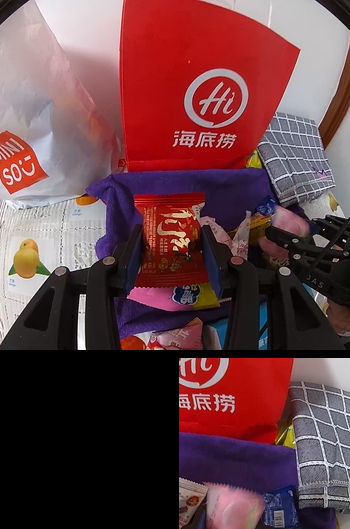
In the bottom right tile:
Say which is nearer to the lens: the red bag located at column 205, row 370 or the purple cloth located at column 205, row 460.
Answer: the red bag
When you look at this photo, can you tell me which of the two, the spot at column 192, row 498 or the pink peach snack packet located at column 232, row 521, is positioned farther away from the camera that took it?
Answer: the spot at column 192, row 498
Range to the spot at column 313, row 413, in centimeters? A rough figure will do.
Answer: 24 centimeters
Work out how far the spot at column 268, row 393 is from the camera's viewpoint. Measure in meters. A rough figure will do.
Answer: 0.18 meters
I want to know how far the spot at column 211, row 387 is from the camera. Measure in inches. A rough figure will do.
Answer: 7 inches
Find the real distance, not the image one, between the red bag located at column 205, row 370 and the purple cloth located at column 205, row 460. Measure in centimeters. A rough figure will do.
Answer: 14 centimeters
